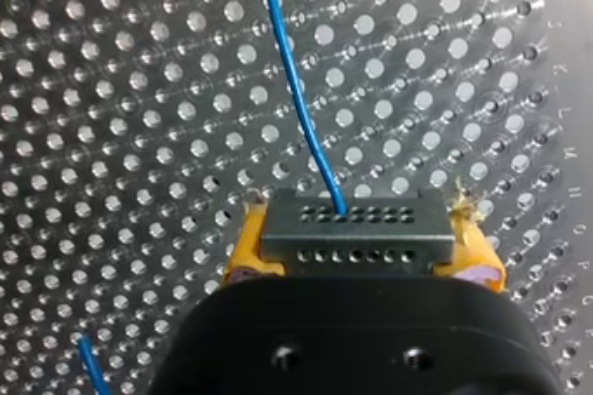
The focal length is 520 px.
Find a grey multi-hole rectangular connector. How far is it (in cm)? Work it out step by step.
Position in the image: (390, 239)
Edge pixels: (263, 232), (451, 232)
Apparent span = 451 - 263 = 188 px
Physical span ≈ 4.3 cm
Distance from the camera = focal length · physical span / apparent span = 520 · 4.3 / 188 = 11.9 cm
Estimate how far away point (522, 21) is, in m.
0.23
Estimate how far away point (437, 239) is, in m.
0.12
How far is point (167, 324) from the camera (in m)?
0.32
